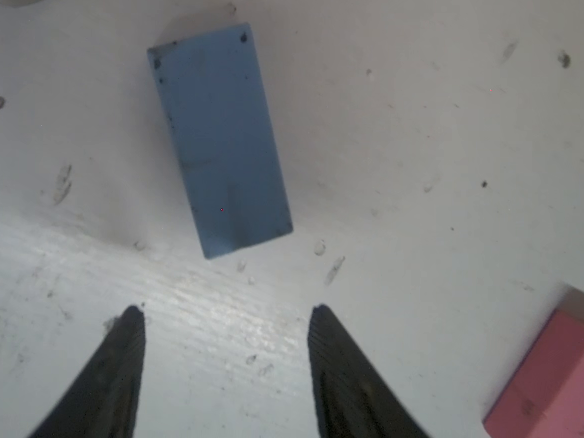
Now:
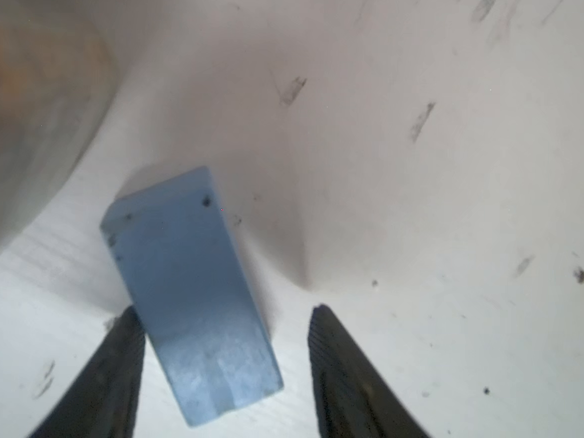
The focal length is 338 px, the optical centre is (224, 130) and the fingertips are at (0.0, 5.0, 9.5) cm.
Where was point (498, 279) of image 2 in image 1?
[488, 64]
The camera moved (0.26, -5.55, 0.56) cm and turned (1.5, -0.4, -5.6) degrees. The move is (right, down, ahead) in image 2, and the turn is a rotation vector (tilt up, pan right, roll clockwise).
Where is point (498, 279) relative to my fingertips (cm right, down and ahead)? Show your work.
Match in image 1: (488, 64)
Lens distortion: small
Without the rotation = (488, 64) rotated by (-1.5, 0.4, 5.6) degrees = (496, 99)
Disparity in y = 99 - 279 = -180 px
Pixels from centre = 99 - 130 = -31 px
Depth = (focal length * move down - pixels from centre * move ahead) / disparity = (338 * (-5.55) - (-31) * 0.56) / (-180) = (-1875.9 - (-17.36)) / (-180) = -1858.54 / (-180) = 10.3 cm
Right of the camera ≈ 8.3 cm
Down from the camera ≈ 4.3 cm
From the fingertips = (right, down, depth) - fingertips = (8.3, 4.3, 10.3) - (0.0, 5.0, 9.5) = (8.3, -0.7, 0.8) cm
Between the fingers? no
